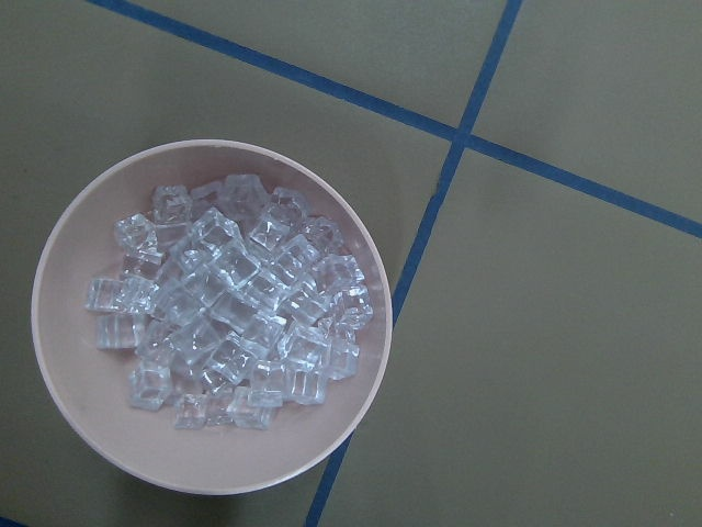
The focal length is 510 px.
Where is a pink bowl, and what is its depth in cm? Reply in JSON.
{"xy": [221, 460], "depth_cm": 32.3}
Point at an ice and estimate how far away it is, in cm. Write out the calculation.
Pixel: (103, 291)
Edge pixels: (103, 278), (103, 312)
Span in pixels = 312 − 278 = 34 px
True span ≈ 2.2 cm
Depth = focal length × true span / span in pixels = 510 × 2.2 / 34 = 33.0 cm
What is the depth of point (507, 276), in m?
0.382
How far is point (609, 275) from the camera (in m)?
0.382
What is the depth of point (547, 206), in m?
0.377
